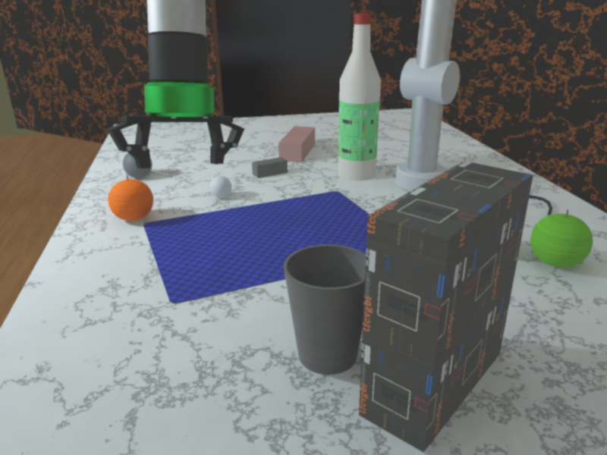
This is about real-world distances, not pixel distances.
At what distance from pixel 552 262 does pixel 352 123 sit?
445 mm

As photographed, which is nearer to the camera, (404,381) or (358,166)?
(404,381)

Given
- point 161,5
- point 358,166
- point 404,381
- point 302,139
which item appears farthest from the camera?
point 302,139

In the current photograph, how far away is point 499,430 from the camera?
45.6 cm

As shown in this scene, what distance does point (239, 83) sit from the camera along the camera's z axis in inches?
86.74

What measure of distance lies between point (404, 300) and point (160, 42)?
0.322 meters

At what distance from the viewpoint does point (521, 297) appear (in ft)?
2.117

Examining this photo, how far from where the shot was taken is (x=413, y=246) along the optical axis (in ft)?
1.216

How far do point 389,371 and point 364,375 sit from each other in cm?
2.9

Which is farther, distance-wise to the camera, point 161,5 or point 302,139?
point 302,139

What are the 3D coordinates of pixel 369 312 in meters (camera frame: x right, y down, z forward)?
(0.053, 0.069, 0.421)

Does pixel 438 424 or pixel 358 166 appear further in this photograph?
pixel 358 166

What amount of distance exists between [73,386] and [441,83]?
2.291ft

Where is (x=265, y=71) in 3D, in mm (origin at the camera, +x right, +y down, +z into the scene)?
(-158, -655, 2204)

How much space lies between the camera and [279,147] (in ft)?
3.702

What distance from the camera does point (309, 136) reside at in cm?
119.0

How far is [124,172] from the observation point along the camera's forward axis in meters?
1.085

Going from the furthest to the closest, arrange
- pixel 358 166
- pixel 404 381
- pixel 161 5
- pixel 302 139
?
1. pixel 302 139
2. pixel 358 166
3. pixel 161 5
4. pixel 404 381

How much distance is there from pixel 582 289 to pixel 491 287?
279mm

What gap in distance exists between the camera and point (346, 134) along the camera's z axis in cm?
99.6

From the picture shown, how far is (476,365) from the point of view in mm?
490

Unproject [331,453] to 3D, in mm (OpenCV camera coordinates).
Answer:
(24, 188, 435)

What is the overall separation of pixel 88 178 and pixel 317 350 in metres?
0.737
